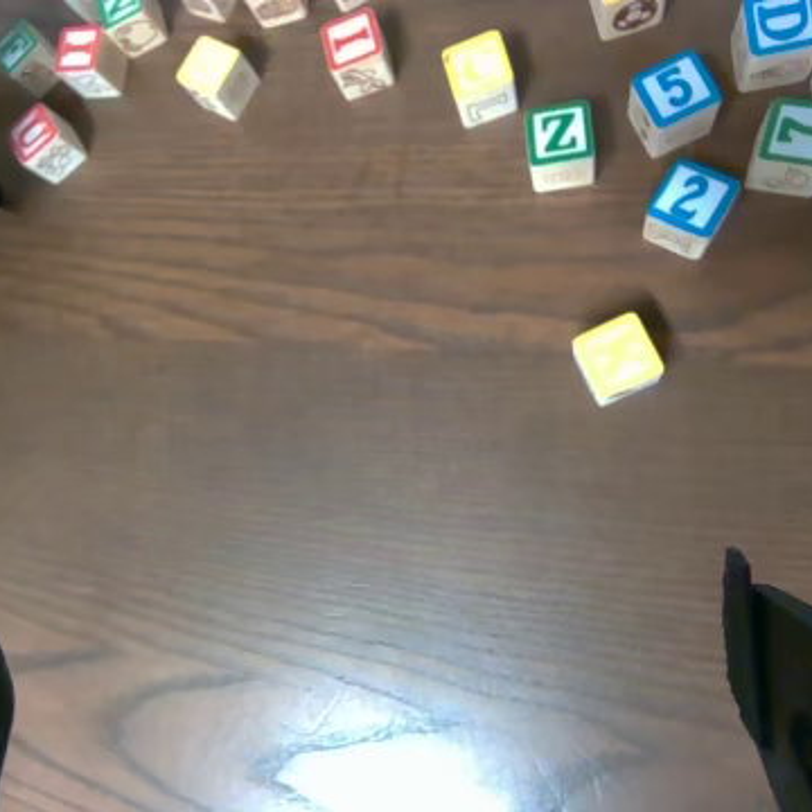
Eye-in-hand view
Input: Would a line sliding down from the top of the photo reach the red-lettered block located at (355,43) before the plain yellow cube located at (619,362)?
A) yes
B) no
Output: A) yes
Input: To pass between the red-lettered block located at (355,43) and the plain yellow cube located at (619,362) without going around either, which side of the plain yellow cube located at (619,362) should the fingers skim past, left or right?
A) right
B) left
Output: B) left
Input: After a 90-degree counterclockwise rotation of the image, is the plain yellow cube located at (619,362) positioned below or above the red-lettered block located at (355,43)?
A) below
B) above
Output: B) above
